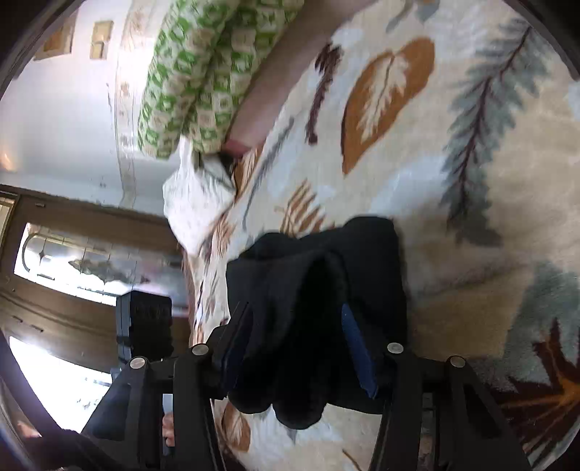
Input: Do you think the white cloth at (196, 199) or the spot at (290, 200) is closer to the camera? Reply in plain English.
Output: Of the white cloth at (196, 199) and the spot at (290, 200), the shallower in depth is the spot at (290, 200).
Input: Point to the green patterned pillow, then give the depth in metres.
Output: (203, 69), 0.251 m
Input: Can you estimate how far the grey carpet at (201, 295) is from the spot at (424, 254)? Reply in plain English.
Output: The camera can't see the grey carpet from here.
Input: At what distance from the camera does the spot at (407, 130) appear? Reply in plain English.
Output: Looking through the camera, the spot at (407, 130) is about 0.137 m away.
